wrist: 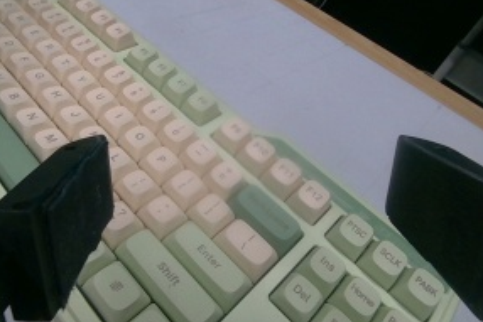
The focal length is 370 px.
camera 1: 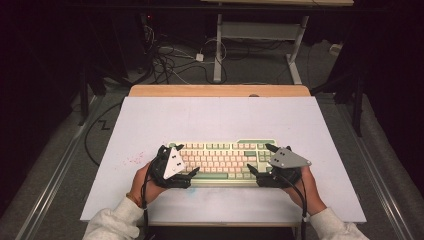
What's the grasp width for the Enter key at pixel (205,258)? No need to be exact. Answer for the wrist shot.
16 mm.
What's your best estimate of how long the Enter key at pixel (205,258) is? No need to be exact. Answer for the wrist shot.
39 mm.
